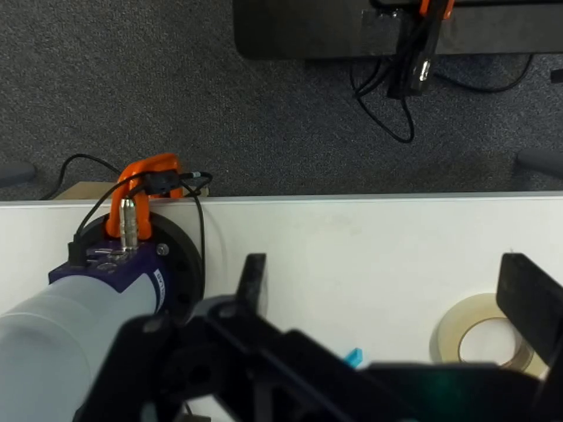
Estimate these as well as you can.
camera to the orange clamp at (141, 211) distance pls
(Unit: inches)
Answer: 18.8 in
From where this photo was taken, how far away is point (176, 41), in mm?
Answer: 1208 mm
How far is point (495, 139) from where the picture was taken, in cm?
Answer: 117.3 cm
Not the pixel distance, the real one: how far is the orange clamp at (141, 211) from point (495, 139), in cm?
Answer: 103.9 cm
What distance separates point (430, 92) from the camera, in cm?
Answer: 116.3 cm
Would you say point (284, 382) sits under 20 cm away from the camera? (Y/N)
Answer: Y
